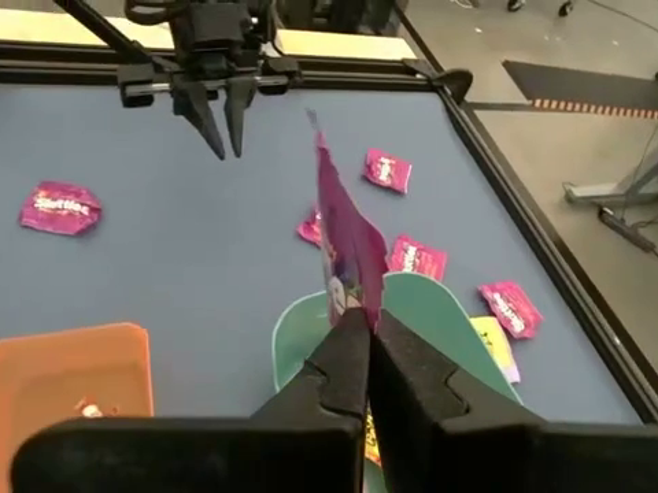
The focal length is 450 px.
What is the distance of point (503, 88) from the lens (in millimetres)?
2698

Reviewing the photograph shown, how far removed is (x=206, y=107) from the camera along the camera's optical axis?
44.8 centimetres

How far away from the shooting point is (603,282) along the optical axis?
192.1 centimetres

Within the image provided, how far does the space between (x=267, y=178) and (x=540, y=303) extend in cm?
41.7

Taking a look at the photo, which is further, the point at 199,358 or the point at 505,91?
the point at 505,91

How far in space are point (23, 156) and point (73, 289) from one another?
20.6 centimetres

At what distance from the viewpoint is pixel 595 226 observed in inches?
84.08

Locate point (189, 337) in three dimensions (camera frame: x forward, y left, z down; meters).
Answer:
(0.462, 0.145, 0.095)

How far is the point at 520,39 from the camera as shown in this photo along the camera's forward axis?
124.81 inches

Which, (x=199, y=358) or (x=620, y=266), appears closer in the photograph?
(x=199, y=358)

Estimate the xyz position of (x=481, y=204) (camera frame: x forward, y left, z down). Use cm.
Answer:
(70.0, -24.2, -6.6)

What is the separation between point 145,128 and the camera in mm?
619

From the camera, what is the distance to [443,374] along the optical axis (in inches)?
2.80

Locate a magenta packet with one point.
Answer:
[347, 254]

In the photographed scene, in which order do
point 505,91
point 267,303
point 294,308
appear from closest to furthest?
point 294,308 → point 267,303 → point 505,91

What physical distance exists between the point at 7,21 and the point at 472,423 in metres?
0.88

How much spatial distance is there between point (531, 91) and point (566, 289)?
2557 millimetres

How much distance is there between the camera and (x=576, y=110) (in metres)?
2.77
